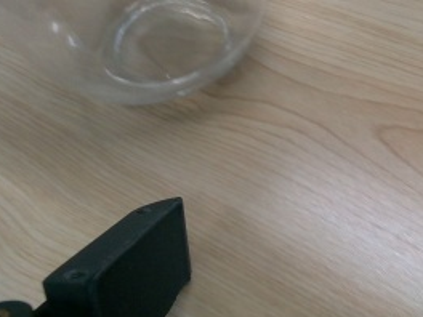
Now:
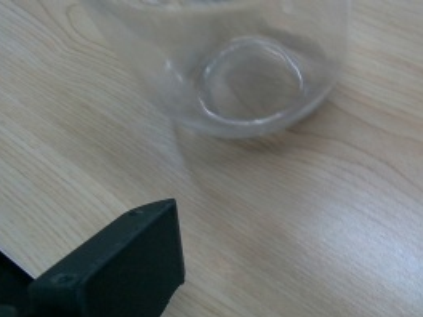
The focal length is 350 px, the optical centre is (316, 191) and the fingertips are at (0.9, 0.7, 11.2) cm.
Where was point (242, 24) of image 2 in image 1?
out of view
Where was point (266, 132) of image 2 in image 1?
[183, 93]
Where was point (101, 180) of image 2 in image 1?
out of view
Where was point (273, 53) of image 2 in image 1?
[193, 15]
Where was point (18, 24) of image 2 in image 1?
out of view
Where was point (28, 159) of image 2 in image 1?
out of view
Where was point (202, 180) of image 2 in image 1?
[112, 155]
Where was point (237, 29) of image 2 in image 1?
out of view
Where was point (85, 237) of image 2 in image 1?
out of view
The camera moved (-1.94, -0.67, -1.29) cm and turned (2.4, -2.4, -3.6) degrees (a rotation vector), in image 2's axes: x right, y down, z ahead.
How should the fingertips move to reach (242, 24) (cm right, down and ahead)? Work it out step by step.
In image 1: out of view, so can't triangulate
Estimated depth ≈ 15.5 cm
Right of the camera = (x − centre x) × depth ÷ focal length = (242 − 316) × 15.5 ÷ 350 = -3.3 cm
Down from the camera = (y − centre y) × depth ÷ focal length = (24 − 191) × 15.5 ÷ 350 = -7.4 cm
From the fingertips = (right, down, depth) − fingertips = (-3.3, -7.4, 15.5) − (0.9, 0.7, 11.2) = (-4.2, -8.1, 4.3) cm
Would closing now pinch that exact spot? no
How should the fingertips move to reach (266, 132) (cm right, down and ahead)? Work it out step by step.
In image 1: (183, 93)
Lens distortion: small
Without the rotation = (183, 93) rotated by (-2.4, 2.4, 3.6) degrees = (207, 102)
Parallax in x = 207 − 266 = -59 px
Pixels from centre = 207 − 316 = -109 px
Depth = (focal length × move right − pixels from centre × move ahead) ÷ parallax = (350 × (-1.94) − (-109) × (-1.29)) ÷ (-59) = (-679 − 140.61) ÷ (-59) = -819.61 ÷ (-59) = 13.9 cm
Right of the camera = (x − centre x) × depth ÷ focal length = (266 − 316) × 13.9 ÷ 350 = -2.0 cm
Down from the camera = (y − centre y) × depth ÷ focal length = (132 − 191) × 13.9 ÷ 350 = -2.3 cm
From the fingertips = (right, down, depth) − fingertips = (-2.0, -2.3, 13.9) − (0.9, 0.7, 11.2) = (-2.9, -3.0, 2.7) cm
Would closing now pinch that exact spot? no
